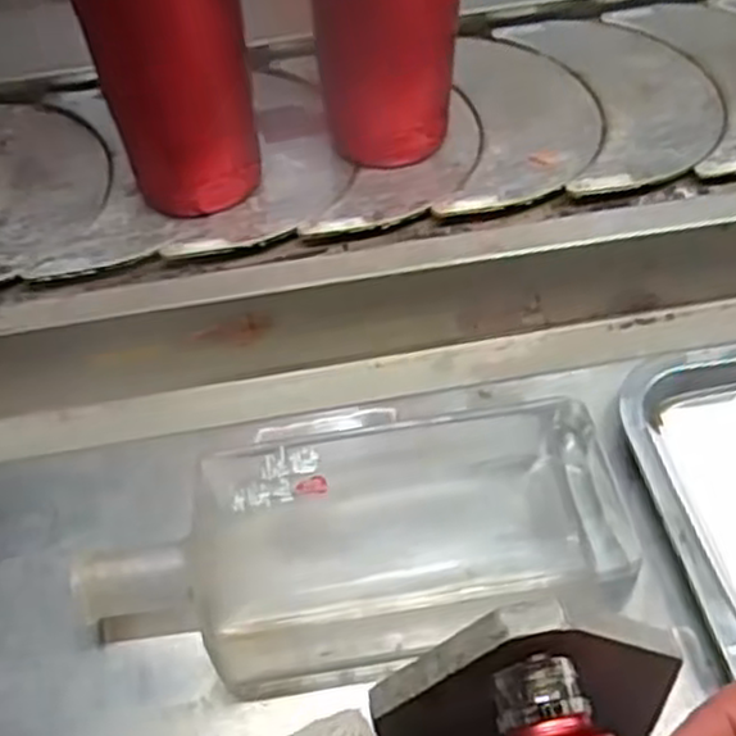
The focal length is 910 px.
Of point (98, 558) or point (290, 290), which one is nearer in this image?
point (98, 558)

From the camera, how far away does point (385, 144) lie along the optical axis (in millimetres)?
531

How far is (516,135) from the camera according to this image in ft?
1.83

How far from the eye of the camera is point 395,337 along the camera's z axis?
0.52 meters

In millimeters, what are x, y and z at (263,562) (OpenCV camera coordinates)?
(-42, 77, 366)

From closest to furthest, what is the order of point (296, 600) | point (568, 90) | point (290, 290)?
point (296, 600), point (290, 290), point (568, 90)

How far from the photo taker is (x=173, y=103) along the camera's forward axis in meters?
0.47

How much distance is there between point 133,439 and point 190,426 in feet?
0.10

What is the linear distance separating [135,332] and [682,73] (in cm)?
38.4

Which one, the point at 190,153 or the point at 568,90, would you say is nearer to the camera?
the point at 190,153

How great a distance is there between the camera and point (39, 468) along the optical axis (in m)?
0.47

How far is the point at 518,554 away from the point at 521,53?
0.38 meters

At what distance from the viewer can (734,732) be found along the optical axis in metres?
0.21

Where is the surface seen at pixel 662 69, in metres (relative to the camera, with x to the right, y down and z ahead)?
(0.191, -0.194, 0.593)

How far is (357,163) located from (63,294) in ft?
0.61

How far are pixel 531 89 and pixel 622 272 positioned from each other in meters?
0.15

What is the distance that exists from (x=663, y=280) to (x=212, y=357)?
25.7 cm

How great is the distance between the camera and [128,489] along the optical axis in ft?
1.50

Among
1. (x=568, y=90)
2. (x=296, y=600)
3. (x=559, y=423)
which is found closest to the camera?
(x=296, y=600)

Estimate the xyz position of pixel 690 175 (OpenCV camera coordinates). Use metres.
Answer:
(0.185, -0.111, 0.525)

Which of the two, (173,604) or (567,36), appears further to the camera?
(567,36)

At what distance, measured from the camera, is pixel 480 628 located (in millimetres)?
260

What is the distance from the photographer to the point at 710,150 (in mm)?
534
